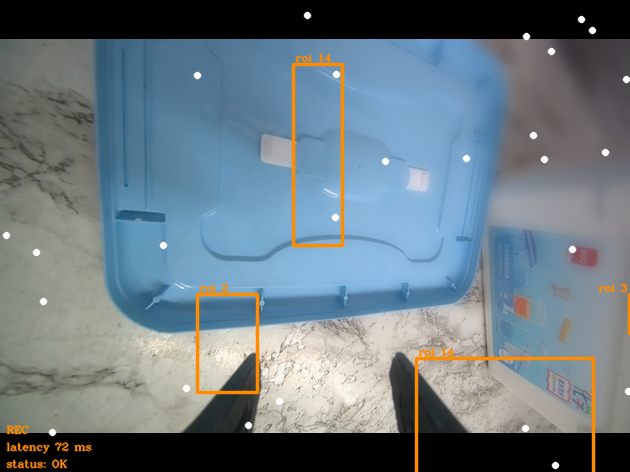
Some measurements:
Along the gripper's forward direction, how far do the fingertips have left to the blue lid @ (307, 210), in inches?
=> 4 inches
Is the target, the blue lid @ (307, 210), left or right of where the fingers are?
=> left
